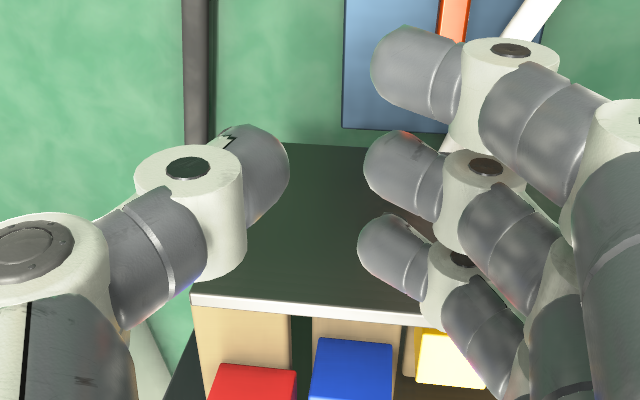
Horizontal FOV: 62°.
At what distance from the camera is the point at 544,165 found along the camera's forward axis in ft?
0.327

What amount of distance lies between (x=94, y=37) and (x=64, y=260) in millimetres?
441

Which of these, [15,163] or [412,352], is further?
[15,163]

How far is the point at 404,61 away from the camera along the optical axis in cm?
12.9

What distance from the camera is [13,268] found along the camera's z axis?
9.4 cm

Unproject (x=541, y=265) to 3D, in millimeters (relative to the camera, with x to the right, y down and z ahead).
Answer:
(46, 14, 111)

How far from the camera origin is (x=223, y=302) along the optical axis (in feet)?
0.937

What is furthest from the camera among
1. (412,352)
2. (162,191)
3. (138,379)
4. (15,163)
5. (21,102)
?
(138,379)

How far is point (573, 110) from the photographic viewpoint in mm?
97

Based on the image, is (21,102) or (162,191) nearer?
(162,191)

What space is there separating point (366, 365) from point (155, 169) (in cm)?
24.9

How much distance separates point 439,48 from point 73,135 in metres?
0.497

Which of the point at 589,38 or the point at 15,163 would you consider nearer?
the point at 589,38

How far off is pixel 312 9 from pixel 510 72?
35.9cm

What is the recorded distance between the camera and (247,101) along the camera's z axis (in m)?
0.494

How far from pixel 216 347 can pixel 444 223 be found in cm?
23.4

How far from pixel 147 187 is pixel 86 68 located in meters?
0.432

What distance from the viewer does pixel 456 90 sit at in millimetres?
122

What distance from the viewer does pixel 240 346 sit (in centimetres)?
33.2

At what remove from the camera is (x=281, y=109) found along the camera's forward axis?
494mm

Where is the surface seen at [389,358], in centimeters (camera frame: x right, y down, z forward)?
(4.5, 10.3, 34.4)

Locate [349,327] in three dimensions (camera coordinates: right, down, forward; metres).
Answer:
(0.020, 0.085, 0.353)

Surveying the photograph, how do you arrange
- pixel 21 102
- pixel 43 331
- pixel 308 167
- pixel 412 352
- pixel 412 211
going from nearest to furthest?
pixel 43 331 → pixel 412 211 → pixel 308 167 → pixel 412 352 → pixel 21 102
